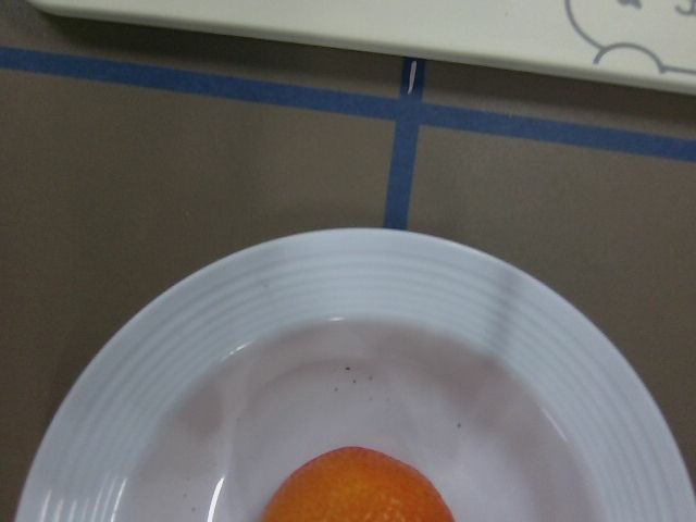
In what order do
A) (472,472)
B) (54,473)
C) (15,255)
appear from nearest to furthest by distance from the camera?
(54,473) < (472,472) < (15,255)

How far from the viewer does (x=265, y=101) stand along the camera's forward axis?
21.7 cm

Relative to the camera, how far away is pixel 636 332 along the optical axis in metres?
0.202

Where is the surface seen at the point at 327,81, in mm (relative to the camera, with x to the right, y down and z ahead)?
(-9, -79, 219)

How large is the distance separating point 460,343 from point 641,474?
6.9 cm

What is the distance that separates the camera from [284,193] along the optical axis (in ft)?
0.691

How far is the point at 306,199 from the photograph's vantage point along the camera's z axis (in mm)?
210

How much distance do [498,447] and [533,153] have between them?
12.0 cm

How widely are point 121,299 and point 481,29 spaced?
189mm

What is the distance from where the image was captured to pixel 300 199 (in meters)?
0.210

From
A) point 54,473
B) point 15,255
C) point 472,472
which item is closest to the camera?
point 54,473

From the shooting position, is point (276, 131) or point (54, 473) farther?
point (276, 131)

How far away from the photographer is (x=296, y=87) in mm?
218

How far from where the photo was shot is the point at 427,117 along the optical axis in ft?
0.713

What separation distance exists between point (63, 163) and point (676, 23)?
273mm

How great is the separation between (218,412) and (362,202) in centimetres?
9.9

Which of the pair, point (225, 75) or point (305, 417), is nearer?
point (305, 417)

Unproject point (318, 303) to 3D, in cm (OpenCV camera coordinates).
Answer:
(-1.0, 1.3, 17.1)

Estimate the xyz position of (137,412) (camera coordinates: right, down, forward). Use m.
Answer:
(-0.067, 0.048, 0.162)

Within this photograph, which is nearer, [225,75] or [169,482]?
[169,482]

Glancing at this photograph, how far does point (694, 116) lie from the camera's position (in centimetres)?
21.9

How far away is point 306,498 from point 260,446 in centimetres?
3.4

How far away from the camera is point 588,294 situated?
20.5 cm
